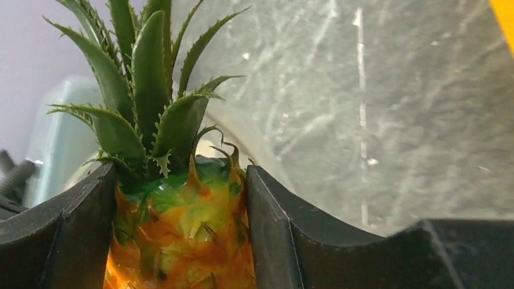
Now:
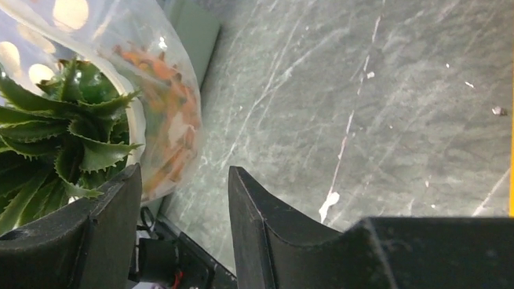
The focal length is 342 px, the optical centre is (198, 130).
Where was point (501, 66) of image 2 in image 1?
[511, 149]
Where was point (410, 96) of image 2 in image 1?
[424, 183]
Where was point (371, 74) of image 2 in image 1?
[372, 160]
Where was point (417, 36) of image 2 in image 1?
[411, 121]
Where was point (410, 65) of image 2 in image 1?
[412, 150]
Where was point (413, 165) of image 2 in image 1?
hidden
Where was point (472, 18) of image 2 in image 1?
[462, 103]
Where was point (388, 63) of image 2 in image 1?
[388, 149]
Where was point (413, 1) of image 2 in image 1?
[394, 87]
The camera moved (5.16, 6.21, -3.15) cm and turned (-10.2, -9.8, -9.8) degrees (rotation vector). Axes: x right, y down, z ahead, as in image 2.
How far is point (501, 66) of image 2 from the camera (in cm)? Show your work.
Same point in image 1: (511, 149)
Lens distortion: small
Corrected for the turn = (511, 149) rotated by (10.2, 9.8, 9.8) degrees = (631, 155)
Parallax in x = 631 − 501 = 130 px
Pixels from centre = 631 − 198 = 433 px
Depth = (focal length × move right − pixels from centre × move ahead) ÷ parallax = (342 × 5.16 − 433 × (-3.15)) ÷ 130 = (1764.72 − (-1363.95)) ÷ 130 = 3128.67 ÷ 130 = 24.1 cm
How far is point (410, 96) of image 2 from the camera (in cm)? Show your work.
Same point in image 1: (424, 183)
Lens distortion: small
Corrected for the turn = (424, 183) rotated by (10.2, 9.8, 9.8) degrees = (503, 172)
Parallax in x = 503 − 410 = 93 px
Pixels from centre = 503 − 198 = 305 px
Depth = (focal length × move right − pixels from centre × move ahead) ÷ parallax = (342 × 5.16 − 305 × (-3.15)) ÷ 93 = (1764.72 − (-960.75)) ÷ 93 = 2725.47 ÷ 93 = 29.3 cm
